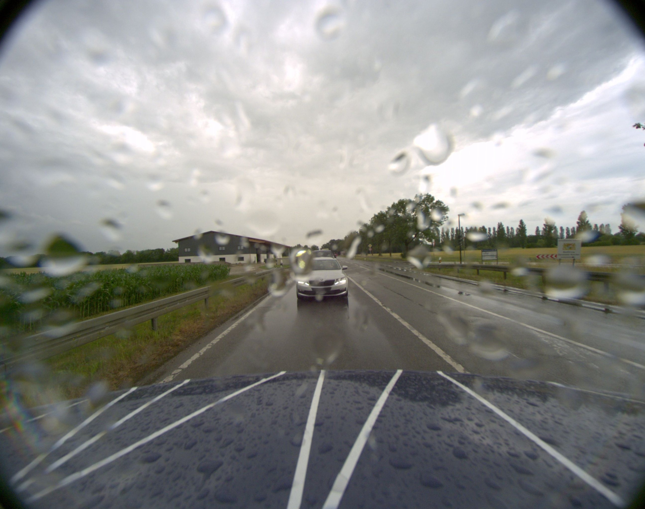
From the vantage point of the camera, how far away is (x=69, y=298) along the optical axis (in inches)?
362

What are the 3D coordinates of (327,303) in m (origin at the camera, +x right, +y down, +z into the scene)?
(0.11, 1.54, 7.56)

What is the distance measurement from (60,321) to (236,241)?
63.9 meters

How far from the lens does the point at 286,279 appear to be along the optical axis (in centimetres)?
1508

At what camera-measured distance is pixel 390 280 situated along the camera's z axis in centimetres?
1303

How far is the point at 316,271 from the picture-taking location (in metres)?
9.33

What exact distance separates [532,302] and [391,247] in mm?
53268

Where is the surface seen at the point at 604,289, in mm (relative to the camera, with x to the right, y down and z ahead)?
(10409, 1188, 8393)

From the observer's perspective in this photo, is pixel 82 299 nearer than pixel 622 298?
No

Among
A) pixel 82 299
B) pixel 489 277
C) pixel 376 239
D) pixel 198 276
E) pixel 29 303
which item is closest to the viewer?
pixel 29 303

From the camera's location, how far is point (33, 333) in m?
8.01

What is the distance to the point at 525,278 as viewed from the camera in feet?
38.4

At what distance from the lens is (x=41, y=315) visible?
8.45 m

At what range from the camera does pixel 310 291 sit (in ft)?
23.3

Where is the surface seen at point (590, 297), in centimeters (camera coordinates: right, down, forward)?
(836, 128, 711)

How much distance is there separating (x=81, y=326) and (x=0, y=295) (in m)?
3.18

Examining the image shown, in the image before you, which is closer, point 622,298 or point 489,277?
point 622,298

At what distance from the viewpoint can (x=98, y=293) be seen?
10.3 metres

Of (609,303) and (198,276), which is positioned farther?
(198,276)

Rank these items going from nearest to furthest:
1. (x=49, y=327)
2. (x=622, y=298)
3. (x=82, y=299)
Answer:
(x=622, y=298) → (x=49, y=327) → (x=82, y=299)

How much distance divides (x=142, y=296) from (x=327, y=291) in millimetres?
12094

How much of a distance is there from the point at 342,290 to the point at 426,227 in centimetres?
4096

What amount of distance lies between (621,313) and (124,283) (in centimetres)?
1962
